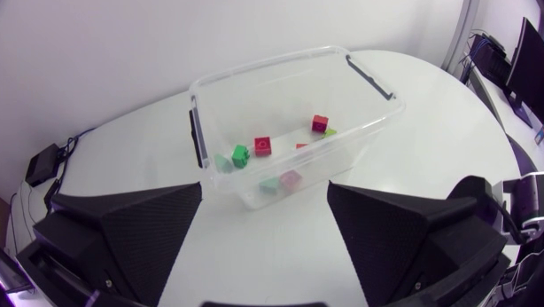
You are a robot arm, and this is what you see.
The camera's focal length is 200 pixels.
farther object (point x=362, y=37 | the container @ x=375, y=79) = point x=362, y=37
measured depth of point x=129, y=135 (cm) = 46
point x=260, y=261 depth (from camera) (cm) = 30
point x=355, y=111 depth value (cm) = 36
